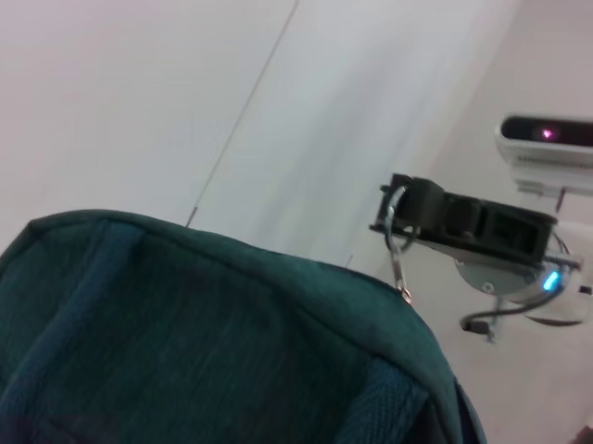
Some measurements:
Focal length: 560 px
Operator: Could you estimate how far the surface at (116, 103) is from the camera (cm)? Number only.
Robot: 50.1
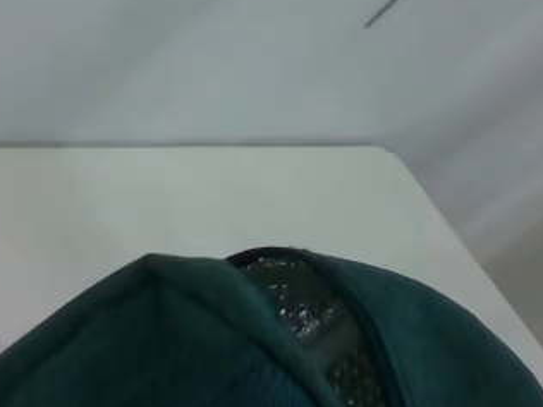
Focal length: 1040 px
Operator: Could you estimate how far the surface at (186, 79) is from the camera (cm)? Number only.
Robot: 52.8
